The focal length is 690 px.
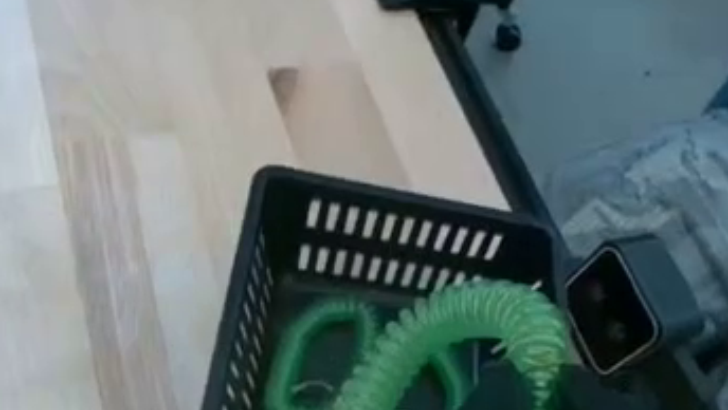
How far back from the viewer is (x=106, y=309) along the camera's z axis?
0.854ft

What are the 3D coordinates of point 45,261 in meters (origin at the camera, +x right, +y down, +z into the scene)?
(-0.114, 0.021, 0.268)

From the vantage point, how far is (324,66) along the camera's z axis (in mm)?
351

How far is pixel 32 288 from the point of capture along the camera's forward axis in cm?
26.1

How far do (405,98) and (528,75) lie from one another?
1360 mm

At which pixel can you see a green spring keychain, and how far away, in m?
[420, 339], 0.112 m

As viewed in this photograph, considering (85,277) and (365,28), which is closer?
(85,277)

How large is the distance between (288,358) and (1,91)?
166mm

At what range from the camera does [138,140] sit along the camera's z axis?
1.003 ft

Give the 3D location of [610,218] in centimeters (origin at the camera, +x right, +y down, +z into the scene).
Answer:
(21.5, 1.1, 57.6)

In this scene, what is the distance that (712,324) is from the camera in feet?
1.852

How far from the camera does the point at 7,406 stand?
236 millimetres

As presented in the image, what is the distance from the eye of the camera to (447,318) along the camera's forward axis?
0.112 metres

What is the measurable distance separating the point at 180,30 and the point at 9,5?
71 millimetres

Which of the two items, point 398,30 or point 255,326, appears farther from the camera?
point 398,30

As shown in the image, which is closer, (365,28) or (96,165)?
(96,165)

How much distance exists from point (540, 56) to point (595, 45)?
0.186m

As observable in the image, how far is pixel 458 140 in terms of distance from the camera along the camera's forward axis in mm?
340
